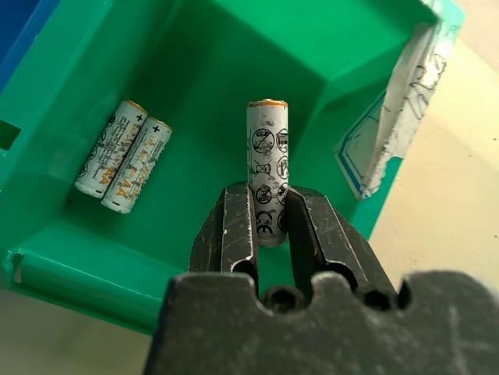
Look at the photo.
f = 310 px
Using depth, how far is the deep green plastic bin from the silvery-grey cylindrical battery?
Going straight from the deep green plastic bin to the silvery-grey cylindrical battery covers 10.9 centimeters.
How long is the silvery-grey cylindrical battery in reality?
A ruler laid along the silvery-grey cylindrical battery would read about 4.6 centimeters.
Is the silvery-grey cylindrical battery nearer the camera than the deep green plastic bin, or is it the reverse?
Comparing how far the silvery-grey cylindrical battery and the deep green plastic bin are from the camera, the nearer is the silvery-grey cylindrical battery.
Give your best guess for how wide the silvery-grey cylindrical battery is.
The estimated width of the silvery-grey cylindrical battery is 1.3 centimeters.
